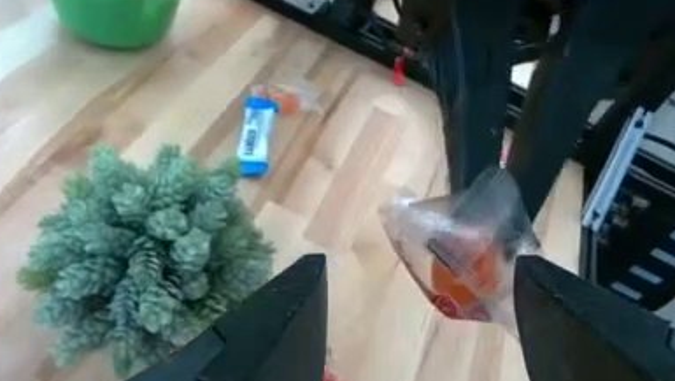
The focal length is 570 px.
Input: How far must I push the gripper forward so the fingertips line up with the spiky green plant in mm? No need to be exact.
Output: approx. 179 mm
Input: how far left-right is the spiky green plant relative to the hand
Measure in mm. No need to be exact.
Output: left 131 mm
